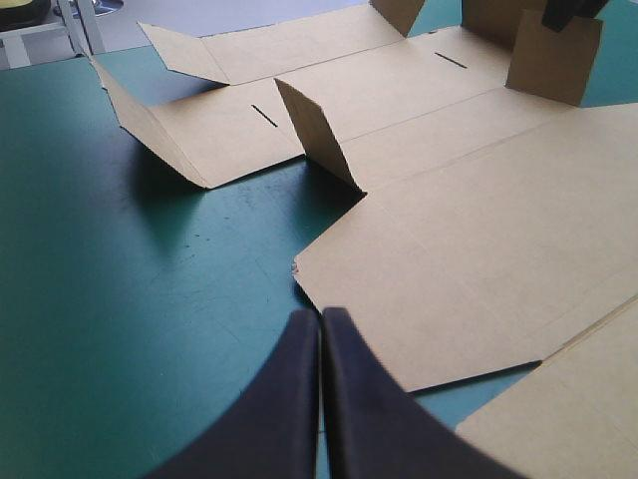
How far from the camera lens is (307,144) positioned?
468mm

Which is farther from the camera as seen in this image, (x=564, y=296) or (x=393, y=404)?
(x=564, y=296)

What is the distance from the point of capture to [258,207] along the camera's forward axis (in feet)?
1.403

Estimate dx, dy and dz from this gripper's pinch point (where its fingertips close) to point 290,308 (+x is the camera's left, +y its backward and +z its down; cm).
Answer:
(1.9, -22.3, 3.4)

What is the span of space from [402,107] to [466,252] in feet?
0.765

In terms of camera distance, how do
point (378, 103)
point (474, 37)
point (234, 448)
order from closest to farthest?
point (234, 448) → point (378, 103) → point (474, 37)

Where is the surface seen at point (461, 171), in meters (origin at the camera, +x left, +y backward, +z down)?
(-0.137, -0.463, -0.041)

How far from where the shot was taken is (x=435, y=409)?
0.287 m

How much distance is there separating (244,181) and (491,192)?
0.730ft

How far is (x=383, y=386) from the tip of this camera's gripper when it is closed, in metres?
0.040

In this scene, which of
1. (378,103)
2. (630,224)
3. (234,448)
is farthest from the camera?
(378,103)

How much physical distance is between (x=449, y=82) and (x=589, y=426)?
0.427 meters

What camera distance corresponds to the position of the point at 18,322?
33.9 centimetres

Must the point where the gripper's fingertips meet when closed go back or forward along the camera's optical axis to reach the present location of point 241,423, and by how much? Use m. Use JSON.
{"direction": "back", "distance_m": 0.049}

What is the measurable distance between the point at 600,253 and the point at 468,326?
5.23 inches

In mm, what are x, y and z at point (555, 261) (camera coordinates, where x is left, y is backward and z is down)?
(-180, -372, 35)

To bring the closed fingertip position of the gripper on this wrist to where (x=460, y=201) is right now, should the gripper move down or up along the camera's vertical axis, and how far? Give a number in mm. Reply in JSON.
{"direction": "up", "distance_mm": 43}

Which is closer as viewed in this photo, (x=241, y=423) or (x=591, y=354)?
(x=241, y=423)

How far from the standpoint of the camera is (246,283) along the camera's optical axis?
361mm

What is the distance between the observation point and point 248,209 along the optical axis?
42.7 cm

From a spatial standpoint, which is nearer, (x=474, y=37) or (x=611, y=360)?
(x=611, y=360)

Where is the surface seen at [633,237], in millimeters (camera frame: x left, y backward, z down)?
(-250, -392, 17)

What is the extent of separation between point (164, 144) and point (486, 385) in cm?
34.0

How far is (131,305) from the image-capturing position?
34.8 centimetres

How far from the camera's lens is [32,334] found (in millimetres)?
331

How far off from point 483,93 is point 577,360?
0.358 m

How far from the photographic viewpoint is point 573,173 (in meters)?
0.457
